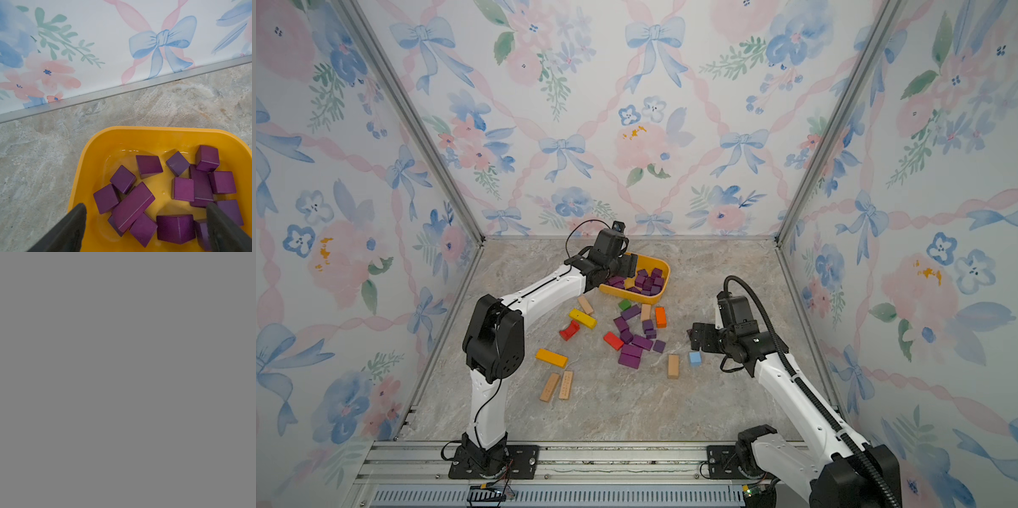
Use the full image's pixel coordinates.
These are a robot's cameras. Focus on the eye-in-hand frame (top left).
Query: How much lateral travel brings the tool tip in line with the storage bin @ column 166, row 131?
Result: Right 2.9 cm.
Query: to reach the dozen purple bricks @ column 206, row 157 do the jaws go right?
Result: Yes.
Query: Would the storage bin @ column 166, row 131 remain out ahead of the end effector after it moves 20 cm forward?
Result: No.
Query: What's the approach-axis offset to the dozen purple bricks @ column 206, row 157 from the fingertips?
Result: 11.8 cm.
